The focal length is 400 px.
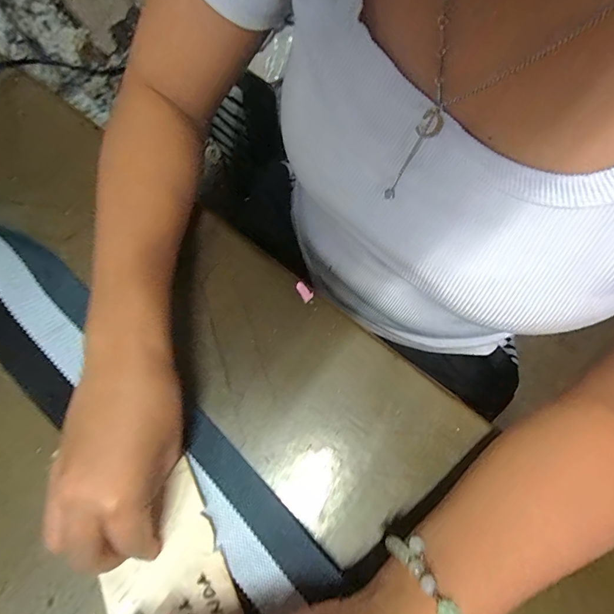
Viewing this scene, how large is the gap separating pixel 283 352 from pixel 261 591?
0.490 ft

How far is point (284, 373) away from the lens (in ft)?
0.983

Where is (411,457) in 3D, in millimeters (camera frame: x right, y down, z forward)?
(73, 105, 283)

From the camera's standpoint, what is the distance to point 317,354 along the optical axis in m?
0.304

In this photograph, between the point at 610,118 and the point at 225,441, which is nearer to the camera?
the point at 610,118

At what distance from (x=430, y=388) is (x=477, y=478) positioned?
0.068 meters

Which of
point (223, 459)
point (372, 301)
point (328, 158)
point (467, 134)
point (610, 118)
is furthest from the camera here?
point (372, 301)

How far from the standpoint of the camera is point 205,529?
0.260 meters

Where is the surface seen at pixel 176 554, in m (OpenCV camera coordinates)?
(-0.083, 0.157, 0.257)

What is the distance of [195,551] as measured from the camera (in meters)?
0.257

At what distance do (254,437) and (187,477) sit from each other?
0.050 meters

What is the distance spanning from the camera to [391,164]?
0.714 ft

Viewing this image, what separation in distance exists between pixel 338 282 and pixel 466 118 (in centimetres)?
21.6

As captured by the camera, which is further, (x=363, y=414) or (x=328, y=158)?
(x=363, y=414)

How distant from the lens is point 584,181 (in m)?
0.162

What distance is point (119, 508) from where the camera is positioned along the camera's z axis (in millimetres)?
197

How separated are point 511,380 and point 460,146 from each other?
34.7 cm

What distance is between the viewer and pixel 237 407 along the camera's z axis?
29.0 cm

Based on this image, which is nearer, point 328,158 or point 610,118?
point 610,118

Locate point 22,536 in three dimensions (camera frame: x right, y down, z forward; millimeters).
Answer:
(-185, 149, 262)

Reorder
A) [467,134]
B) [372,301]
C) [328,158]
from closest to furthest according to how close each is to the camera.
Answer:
1. [467,134]
2. [328,158]
3. [372,301]

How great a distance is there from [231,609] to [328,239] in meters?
0.262

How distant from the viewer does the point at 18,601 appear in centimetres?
25.1
